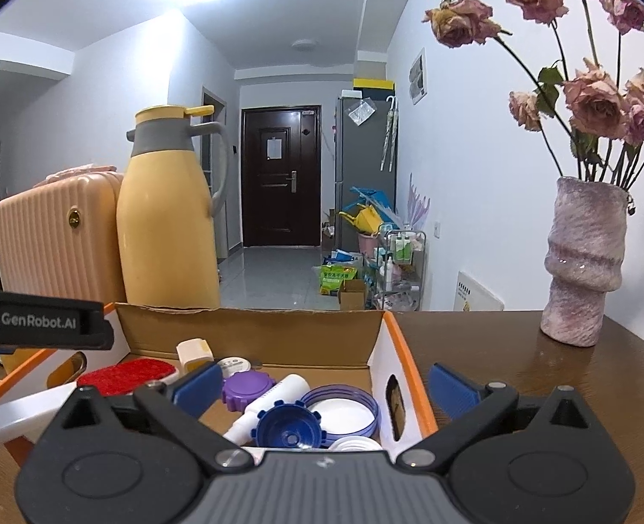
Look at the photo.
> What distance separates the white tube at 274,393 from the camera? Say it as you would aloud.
Twenty-four centimetres.
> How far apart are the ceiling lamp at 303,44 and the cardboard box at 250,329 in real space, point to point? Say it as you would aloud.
Three hundred ninety-two centimetres.
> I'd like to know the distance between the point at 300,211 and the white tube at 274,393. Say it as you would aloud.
Four hundred forty-three centimetres.
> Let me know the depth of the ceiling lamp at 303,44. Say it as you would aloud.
Three hundred seventeen centimetres.
